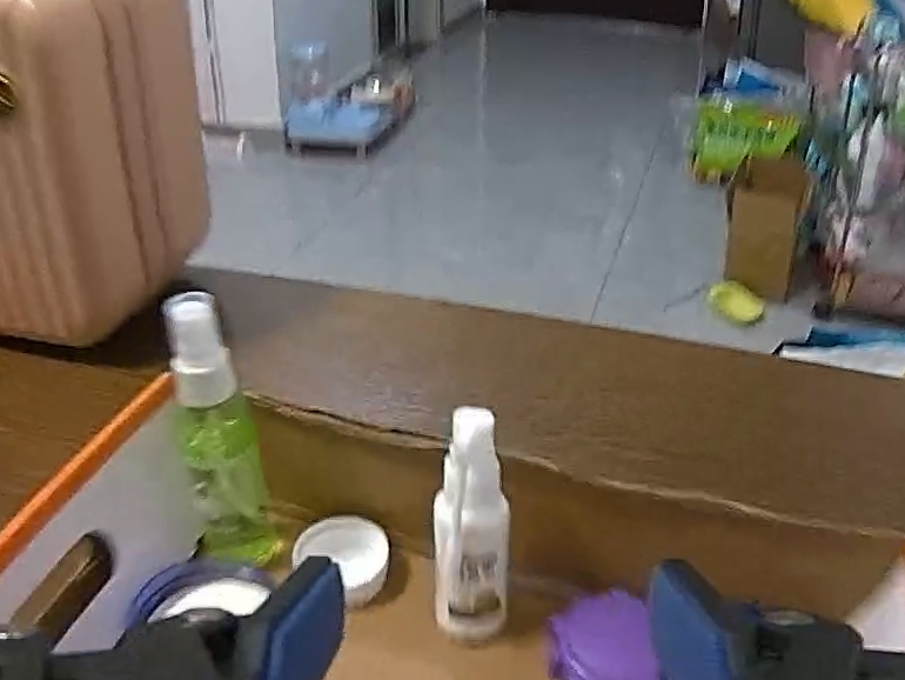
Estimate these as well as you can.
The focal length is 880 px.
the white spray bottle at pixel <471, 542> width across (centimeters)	2.7
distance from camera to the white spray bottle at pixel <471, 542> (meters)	0.303
